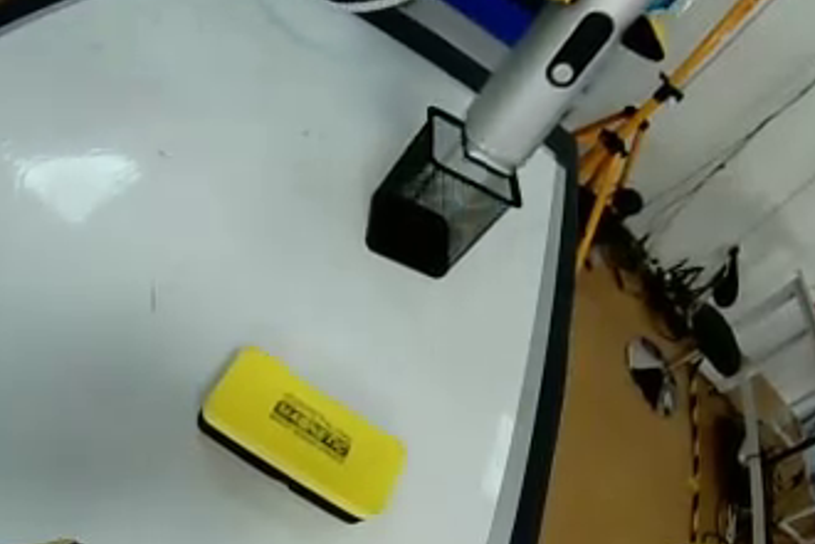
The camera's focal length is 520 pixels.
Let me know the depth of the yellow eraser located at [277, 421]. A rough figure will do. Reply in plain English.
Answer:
The yellow eraser located at [277, 421] appears at a camera distance of 26 cm.
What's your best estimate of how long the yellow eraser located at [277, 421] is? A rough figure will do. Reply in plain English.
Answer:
A ruler laid along the yellow eraser located at [277, 421] would read about 11 cm.
